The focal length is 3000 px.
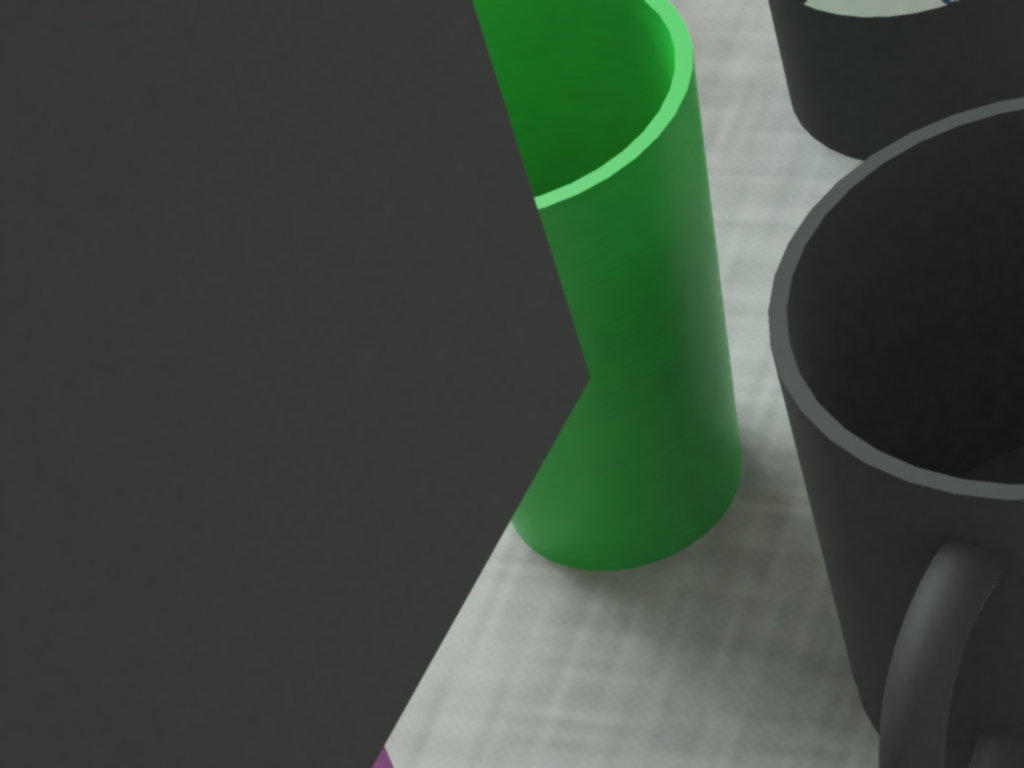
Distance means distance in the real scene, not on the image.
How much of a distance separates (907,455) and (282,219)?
0.775 feet

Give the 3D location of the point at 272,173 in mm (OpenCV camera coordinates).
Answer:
(-26, -23, 322)

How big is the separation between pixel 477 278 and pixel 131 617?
7.6cm

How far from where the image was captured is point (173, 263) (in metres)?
0.308

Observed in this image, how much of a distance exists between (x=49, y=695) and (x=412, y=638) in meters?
0.075

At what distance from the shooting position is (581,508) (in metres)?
0.547

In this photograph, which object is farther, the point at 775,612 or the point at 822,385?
the point at 775,612

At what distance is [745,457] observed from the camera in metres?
0.574

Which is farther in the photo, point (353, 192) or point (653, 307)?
point (653, 307)

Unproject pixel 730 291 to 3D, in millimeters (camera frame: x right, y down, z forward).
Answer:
(44, -19, 606)

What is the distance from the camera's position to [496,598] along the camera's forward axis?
0.564m

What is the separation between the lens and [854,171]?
0.496 m

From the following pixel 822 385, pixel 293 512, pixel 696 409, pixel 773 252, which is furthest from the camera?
pixel 773 252

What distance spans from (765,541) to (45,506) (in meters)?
0.280

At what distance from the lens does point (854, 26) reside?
23.49 inches

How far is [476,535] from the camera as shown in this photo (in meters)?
0.378

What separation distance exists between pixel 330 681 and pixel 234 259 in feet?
0.191

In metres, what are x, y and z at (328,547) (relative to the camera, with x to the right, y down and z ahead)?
(-0.021, 0.019, 0.345)

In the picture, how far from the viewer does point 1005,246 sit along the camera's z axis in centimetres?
51.8

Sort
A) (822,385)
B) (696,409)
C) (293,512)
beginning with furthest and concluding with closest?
(696,409)
(822,385)
(293,512)

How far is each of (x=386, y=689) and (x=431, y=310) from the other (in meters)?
0.046

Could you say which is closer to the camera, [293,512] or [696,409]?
[293,512]

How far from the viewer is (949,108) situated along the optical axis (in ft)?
1.996
